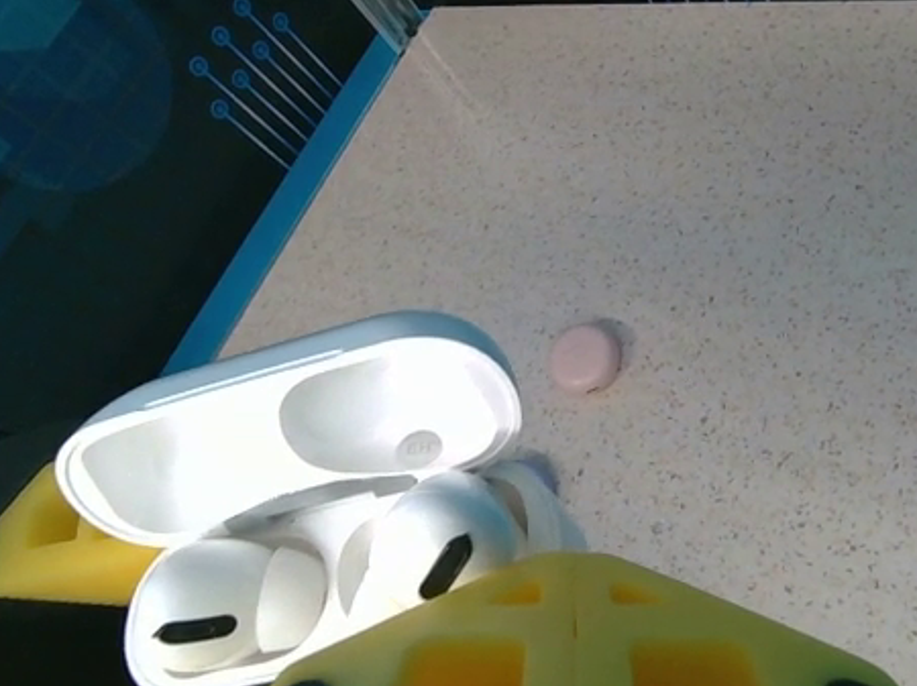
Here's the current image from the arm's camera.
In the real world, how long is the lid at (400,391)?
5.6 cm
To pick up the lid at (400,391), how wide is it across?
1.8 cm
